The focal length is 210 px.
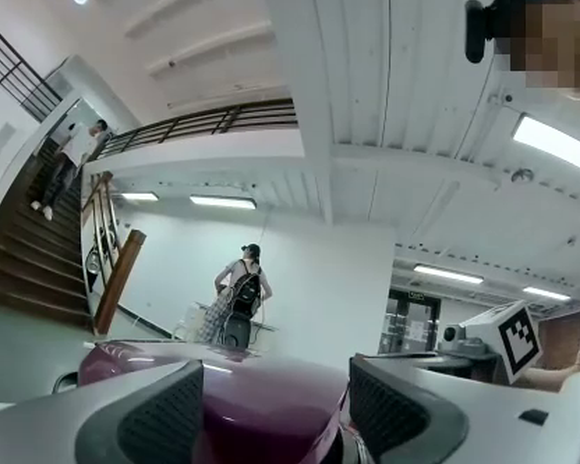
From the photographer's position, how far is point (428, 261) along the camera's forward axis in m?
3.314

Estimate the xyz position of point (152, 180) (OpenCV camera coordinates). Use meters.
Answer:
(-2.638, -1.065, 3.624)

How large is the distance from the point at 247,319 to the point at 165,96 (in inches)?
296.90

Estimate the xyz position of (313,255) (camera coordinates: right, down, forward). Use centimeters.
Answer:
(32.6, 33.2, 294.9)

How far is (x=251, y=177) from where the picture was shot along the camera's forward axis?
9.606 feet

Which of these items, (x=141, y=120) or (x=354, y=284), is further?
(x=141, y=120)

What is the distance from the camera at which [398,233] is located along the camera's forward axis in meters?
3.132

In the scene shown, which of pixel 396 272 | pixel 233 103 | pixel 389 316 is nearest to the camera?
pixel 396 272

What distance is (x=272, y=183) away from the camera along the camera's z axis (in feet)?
9.719

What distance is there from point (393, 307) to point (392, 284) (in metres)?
1.008

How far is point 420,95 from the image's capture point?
1.378m

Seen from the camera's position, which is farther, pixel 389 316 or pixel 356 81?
pixel 389 316

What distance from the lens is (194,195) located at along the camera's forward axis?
10.272 ft

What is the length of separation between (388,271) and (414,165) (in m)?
1.436

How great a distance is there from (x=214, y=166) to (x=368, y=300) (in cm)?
259.8

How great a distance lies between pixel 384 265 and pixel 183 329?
2793 millimetres

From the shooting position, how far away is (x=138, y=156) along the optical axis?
299.6cm

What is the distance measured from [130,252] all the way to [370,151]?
2.774 meters

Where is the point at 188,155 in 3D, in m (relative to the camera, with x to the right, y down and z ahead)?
(-1.309, -1.038, 2.560)

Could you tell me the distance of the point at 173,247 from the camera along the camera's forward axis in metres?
3.559

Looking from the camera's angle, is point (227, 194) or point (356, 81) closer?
point (356, 81)

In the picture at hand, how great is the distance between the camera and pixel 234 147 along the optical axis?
237.7cm

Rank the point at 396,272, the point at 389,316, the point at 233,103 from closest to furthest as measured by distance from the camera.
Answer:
the point at 396,272
the point at 389,316
the point at 233,103
